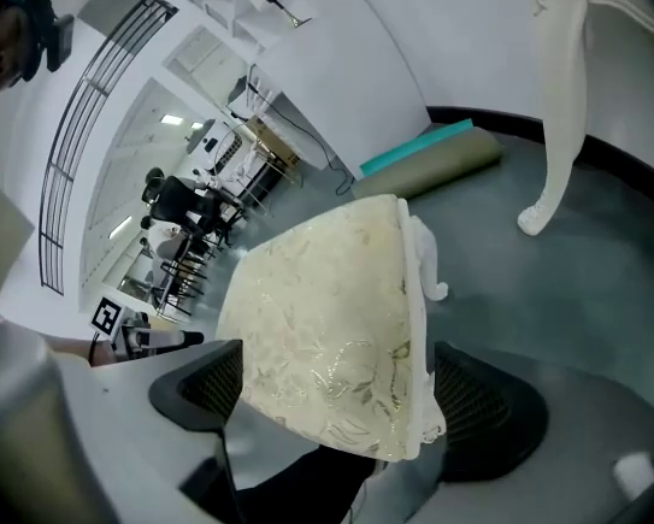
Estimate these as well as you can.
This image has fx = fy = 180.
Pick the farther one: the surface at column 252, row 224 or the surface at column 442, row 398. The surface at column 252, row 224
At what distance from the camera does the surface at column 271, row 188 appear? ~189 centimetres
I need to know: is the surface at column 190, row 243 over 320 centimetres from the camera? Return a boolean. False
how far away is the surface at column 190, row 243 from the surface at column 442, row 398 ~292 centimetres
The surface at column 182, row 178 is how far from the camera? ~150 centimetres
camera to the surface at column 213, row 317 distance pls ~154 centimetres
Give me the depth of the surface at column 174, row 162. ~327 centimetres
